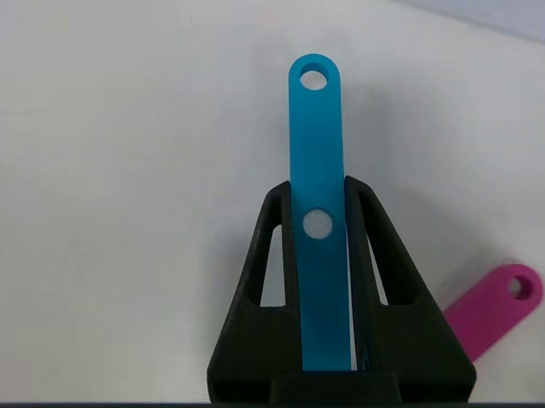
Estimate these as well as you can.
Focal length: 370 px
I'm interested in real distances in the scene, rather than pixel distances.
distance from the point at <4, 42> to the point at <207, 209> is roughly twelve centimetres
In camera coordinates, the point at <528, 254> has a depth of fourteen centimetres.
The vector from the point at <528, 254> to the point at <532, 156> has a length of four centimetres.
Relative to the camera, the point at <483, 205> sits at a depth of fourteen centimetres.
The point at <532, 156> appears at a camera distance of fifteen centimetres.
